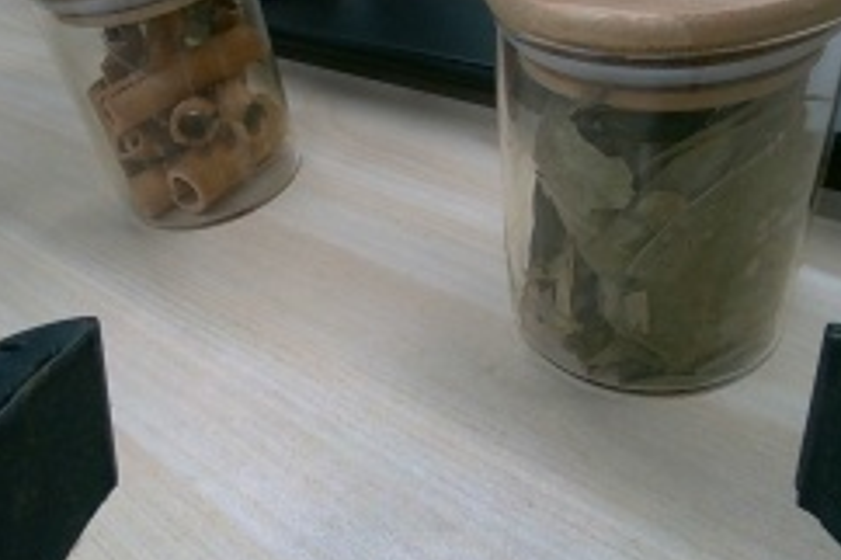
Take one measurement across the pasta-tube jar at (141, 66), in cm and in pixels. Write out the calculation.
Real size: about 5.7 cm
Opposite edges: (70, 82), (267, 38)
Size in pixels = sqrt((267 - 70)^2 + (82 - 38)^2) = 202 px
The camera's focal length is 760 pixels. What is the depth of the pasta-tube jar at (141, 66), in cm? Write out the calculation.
Depth = focal length * real size / size in pixels = 760 * 5.7 / 202 = 21.4 cm
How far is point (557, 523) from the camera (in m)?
0.143
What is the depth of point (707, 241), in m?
0.134
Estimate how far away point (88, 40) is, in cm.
20.2
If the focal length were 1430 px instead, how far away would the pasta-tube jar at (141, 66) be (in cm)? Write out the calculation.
Depth = focal length * real size / size in pixels = 1430 * 5.7 / 202 = 40.4 cm
